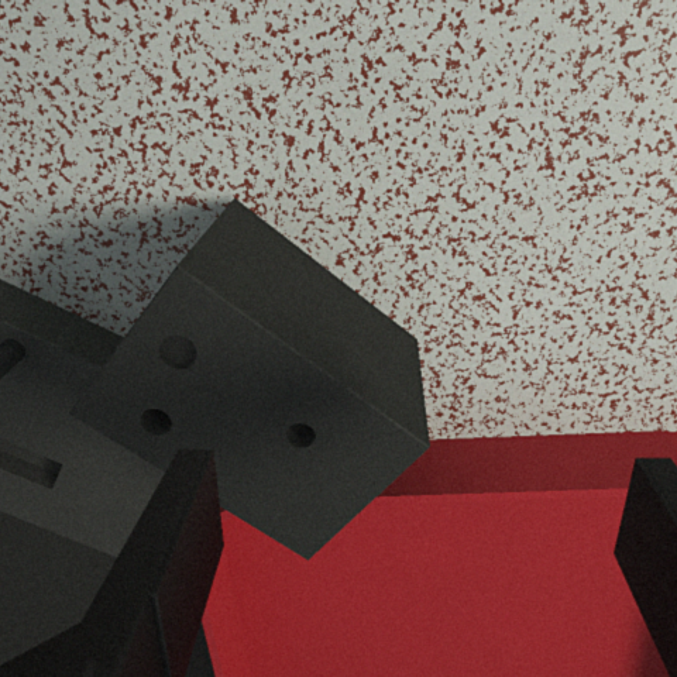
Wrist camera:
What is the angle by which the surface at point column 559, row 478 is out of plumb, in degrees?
0°
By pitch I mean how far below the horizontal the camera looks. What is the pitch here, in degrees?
64°
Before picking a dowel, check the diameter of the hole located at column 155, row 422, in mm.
9 mm
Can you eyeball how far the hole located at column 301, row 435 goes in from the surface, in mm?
6 mm
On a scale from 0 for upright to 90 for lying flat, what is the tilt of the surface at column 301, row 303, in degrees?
0°
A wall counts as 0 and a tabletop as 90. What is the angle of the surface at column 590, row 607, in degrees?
90°
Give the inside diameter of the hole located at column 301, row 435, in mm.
9 mm
